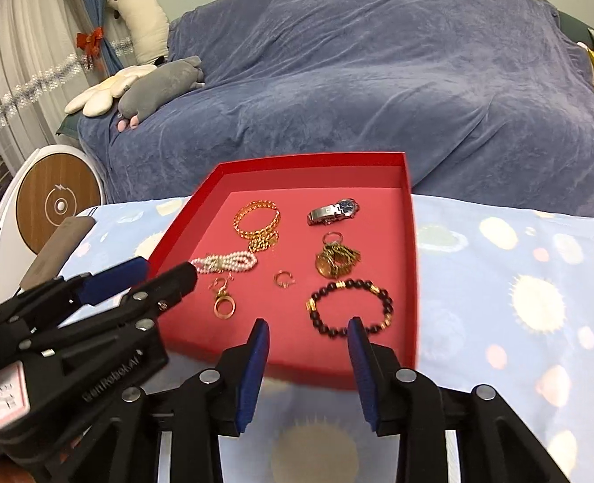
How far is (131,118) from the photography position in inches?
35.93

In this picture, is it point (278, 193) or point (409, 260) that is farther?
point (278, 193)

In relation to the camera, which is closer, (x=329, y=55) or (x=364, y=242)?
(x=364, y=242)

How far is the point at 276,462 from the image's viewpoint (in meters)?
0.139

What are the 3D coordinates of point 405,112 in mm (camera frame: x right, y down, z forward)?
(264, -324, 582)

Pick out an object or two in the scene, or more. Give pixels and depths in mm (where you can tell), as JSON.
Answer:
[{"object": "dark bead bracelet", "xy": [351, 307]}, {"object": "red tray", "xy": [413, 276], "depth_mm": 173}]

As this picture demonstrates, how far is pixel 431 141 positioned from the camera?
23.23 inches

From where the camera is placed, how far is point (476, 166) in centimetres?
57.5

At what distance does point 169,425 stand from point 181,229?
0.248 m

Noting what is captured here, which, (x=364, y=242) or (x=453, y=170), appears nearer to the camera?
(x=364, y=242)

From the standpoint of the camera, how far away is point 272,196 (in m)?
0.344

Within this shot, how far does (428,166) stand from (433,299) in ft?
1.743

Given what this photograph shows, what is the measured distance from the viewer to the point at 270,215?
0.318 meters

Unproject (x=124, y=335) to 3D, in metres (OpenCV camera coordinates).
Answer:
(-0.062, 0.033, 0.078)

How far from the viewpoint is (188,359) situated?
20.7cm

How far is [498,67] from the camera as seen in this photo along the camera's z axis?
23.83 inches

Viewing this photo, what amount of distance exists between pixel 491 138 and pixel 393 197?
0.501 meters

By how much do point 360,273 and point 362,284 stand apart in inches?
0.64
